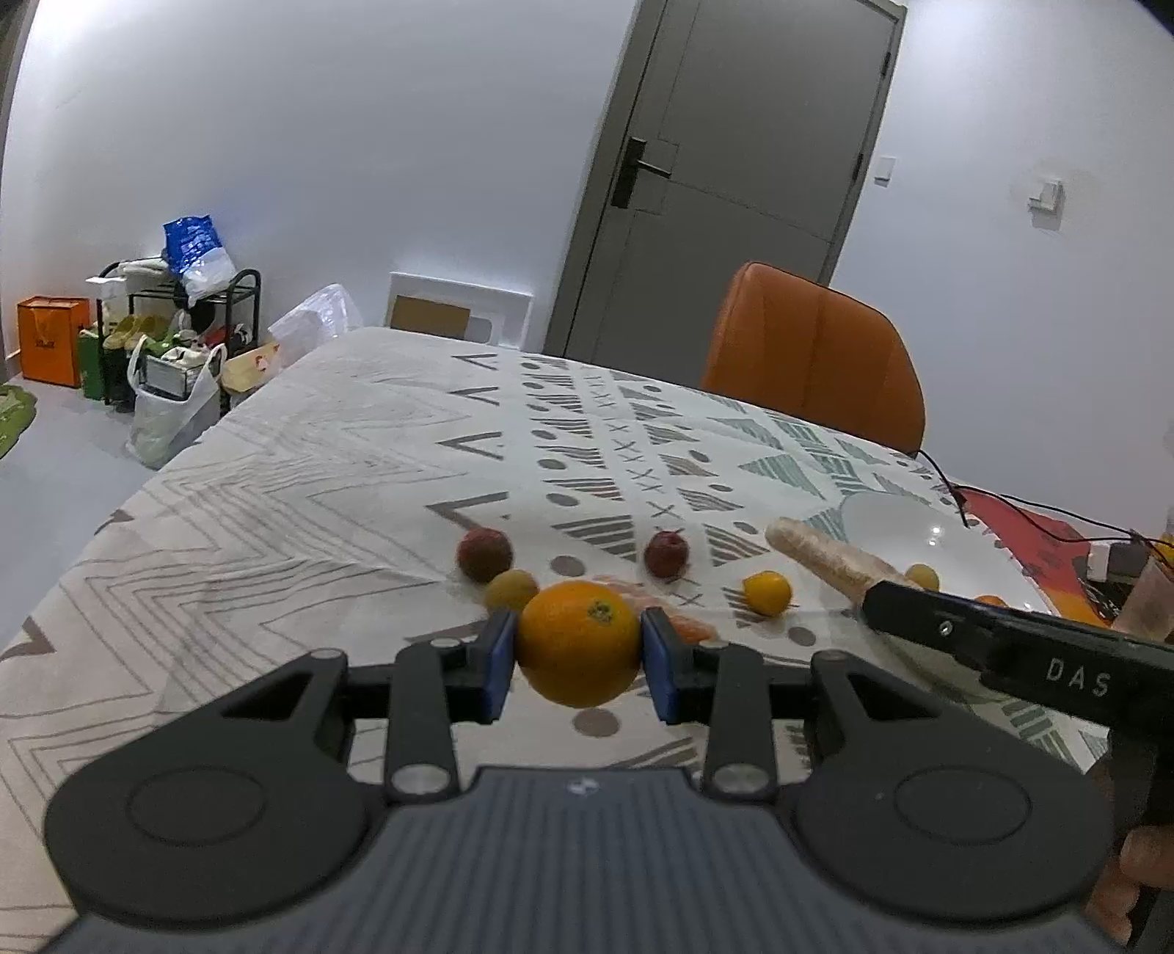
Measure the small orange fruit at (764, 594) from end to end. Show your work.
Real size ≈ 2.6 cm
Edges: (755, 614), (777, 571)
Size in the image = √((777 - 755)² + (614 - 571)²) = 48 px
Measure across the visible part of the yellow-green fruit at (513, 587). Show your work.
Real size ≈ 2.2 cm
Edges: (493, 610), (527, 572)
Size in the image = √((527 - 493)² + (610 - 572)²) = 51 px
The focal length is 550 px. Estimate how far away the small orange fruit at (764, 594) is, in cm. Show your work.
Depth = focal length × real size / size in the image = 550 × 2.6 / 48 = 29.8 cm
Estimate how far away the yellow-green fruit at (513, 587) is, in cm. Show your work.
Depth = focal length × real size / size in the image = 550 × 2.2 / 51 = 23.7 cm
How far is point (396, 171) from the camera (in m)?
1.430
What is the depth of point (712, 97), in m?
1.377
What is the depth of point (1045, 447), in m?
0.831
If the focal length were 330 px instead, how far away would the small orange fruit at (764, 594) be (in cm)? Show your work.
Depth = focal length × real size / size in the image = 330 × 2.6 / 48 = 17.9 cm
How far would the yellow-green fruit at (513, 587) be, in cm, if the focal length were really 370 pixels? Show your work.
Depth = focal length × real size / size in the image = 370 × 2.2 / 51 = 16.0 cm
